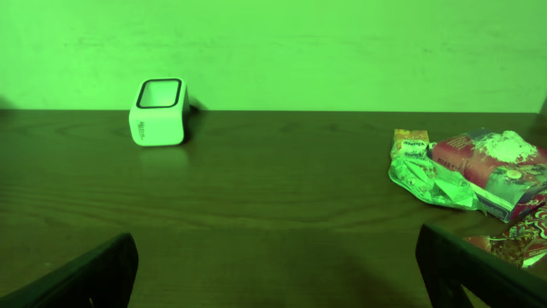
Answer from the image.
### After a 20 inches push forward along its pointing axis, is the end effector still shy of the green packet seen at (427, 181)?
No.

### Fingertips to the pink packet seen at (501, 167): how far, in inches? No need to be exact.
14 inches.

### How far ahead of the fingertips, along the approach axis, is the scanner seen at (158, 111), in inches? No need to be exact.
15 inches.

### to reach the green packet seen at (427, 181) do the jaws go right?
Yes.

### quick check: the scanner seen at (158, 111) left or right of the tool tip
Left.

